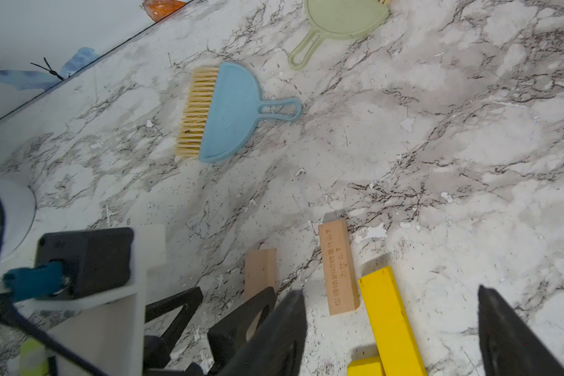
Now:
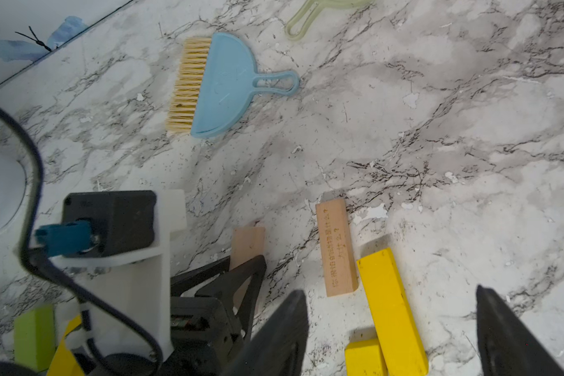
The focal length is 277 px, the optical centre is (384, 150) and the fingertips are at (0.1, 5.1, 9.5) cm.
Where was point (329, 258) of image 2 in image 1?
[332, 277]
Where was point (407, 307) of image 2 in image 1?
[407, 323]
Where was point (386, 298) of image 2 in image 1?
[386, 315]
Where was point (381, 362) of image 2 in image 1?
out of view
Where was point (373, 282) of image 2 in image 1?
[374, 300]
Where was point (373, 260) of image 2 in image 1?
[374, 278]
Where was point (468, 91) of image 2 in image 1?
[460, 115]
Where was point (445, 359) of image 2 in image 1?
[445, 375]
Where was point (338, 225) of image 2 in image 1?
[339, 245]
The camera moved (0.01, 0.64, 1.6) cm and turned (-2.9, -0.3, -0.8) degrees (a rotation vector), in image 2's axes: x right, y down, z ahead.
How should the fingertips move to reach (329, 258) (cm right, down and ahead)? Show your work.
Match in image 1: (332, 277)
Lens distortion: small
Corrected for the turn = (332, 277) rotated by (2.9, 0.3, 0.8) degrees = (333, 260)
Shift in x = 333 - 329 = 4 px, too small to triangulate
Depth: about 24.5 cm
Right of the camera: about -4.8 cm
Down from the camera: about 9.0 cm
From the fingertips = (right, down, depth) - fingertips = (-4.8, 9.0, 24.5) - (0.1, 5.1, 9.5) = (-4.9, 3.9, 15.0) cm
Between the fingers? no
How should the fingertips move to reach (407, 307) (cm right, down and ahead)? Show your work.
Match in image 1: (407, 323)
Lens distortion: small
Corrected for the turn = (407, 323) rotated by (2.9, 0.3, 0.8) degrees = (406, 304)
Shift in y = 304 - 307 = -3 px, too small to triangulate
Depth: about 22.4 cm
Right of the camera: about 1.9 cm
Down from the camera: about 11.9 cm
From the fingertips = (right, down, depth) - fingertips = (1.9, 11.9, 22.4) - (0.1, 5.1, 9.5) = (1.8, 6.8, 12.9) cm
Between the fingers? no
